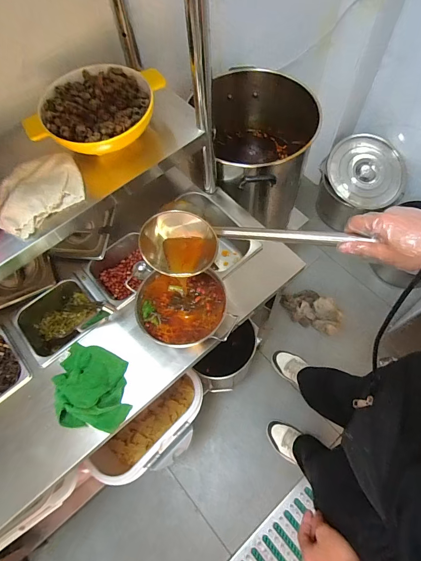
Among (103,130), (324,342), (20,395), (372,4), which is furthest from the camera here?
(324,342)

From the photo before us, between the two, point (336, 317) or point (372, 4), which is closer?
point (372, 4)

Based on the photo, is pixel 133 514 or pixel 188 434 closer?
pixel 188 434

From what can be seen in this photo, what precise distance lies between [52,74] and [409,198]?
1460 millimetres

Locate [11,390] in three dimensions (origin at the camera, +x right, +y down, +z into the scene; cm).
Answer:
(-40.9, 22.8, 67.9)

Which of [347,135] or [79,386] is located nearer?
[79,386]

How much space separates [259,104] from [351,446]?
0.940 m

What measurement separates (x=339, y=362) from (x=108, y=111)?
120.6 centimetres

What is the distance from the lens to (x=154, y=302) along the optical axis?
686 mm

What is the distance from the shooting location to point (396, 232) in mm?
425

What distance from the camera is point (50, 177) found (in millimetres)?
630

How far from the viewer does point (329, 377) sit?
1.174 meters

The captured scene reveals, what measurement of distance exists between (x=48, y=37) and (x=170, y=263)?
0.504 m

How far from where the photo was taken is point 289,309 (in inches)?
58.24

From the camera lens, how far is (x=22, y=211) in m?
0.592

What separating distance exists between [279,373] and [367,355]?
36.3 cm

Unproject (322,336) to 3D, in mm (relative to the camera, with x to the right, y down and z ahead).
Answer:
(490, 244, 1419)

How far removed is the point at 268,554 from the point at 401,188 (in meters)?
1.561

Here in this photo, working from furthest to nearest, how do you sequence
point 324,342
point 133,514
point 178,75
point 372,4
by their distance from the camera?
point 324,342 → point 133,514 → point 372,4 → point 178,75

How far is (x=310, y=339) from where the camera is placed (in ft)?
4.660

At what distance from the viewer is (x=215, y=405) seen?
1.328 meters

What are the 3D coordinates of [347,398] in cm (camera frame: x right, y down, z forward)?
(41.6, 35.7, 98.1)

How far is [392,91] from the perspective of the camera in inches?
52.12
